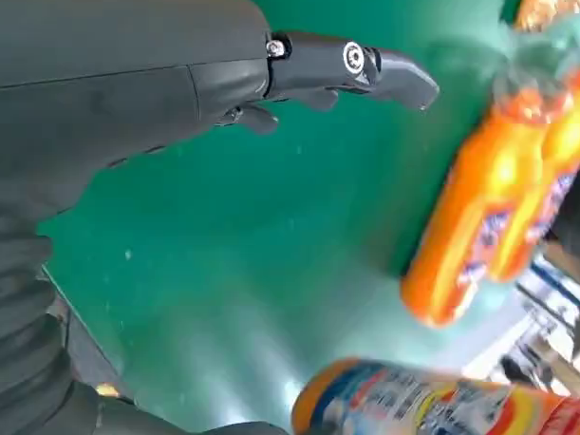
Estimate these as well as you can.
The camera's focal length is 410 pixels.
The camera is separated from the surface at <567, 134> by 351 mm.
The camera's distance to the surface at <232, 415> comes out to 417 mm.
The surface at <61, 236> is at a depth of 196 mm.
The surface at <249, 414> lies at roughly 442 mm from the camera.
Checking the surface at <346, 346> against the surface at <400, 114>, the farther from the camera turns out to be the surface at <346, 346>.
